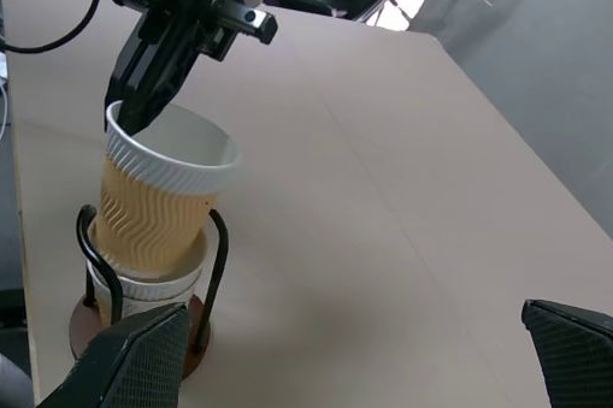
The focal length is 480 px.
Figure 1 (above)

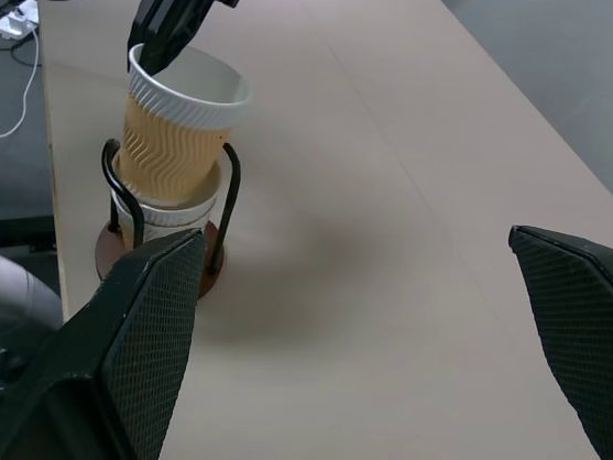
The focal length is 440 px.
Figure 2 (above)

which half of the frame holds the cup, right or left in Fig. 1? Left.
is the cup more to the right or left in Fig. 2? Left.
